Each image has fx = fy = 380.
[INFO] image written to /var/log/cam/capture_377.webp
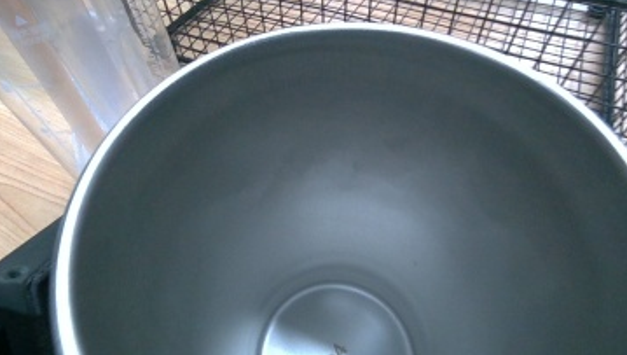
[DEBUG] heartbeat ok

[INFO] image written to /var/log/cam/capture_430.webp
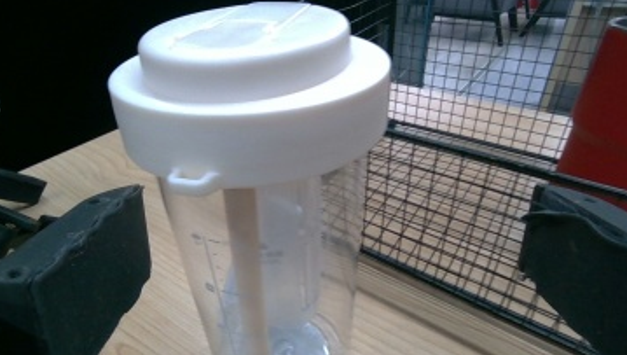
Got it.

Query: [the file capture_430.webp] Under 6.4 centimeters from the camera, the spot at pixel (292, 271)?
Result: no
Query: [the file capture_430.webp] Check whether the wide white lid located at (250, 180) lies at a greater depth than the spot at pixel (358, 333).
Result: no
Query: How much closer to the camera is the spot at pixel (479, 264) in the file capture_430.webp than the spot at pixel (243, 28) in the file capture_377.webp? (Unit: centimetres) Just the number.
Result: 5.2
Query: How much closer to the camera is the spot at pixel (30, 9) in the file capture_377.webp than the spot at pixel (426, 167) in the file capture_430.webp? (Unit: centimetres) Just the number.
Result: 25.4
